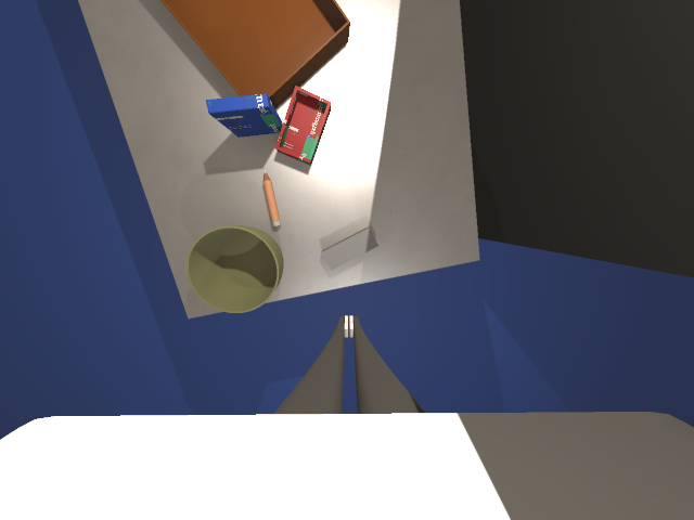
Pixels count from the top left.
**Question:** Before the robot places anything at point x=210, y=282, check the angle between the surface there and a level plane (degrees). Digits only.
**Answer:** 84

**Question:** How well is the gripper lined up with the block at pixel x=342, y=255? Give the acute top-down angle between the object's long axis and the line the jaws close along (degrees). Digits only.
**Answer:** 26

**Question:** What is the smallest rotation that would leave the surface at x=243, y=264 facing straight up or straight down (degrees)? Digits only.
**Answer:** 0

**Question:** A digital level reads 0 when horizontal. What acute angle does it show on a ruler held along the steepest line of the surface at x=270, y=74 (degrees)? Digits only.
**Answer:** 0

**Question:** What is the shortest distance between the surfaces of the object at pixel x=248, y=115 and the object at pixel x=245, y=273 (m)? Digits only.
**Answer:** 0.141

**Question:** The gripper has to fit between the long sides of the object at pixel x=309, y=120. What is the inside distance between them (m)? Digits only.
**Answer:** 0.049

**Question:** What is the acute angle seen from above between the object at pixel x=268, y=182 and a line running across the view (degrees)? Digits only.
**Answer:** 81

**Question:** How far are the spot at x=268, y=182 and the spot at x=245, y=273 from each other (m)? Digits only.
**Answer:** 0.169

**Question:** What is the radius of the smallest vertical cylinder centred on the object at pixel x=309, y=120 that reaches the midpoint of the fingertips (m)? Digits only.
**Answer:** 0.200

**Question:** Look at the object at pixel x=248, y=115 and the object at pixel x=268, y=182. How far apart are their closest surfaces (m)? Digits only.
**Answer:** 0.057

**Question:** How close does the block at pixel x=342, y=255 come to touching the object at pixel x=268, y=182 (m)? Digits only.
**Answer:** 0.085

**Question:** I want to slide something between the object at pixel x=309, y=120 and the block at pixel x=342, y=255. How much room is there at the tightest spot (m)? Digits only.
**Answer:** 0.139

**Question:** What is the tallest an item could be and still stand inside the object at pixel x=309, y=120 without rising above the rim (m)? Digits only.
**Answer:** 0.022

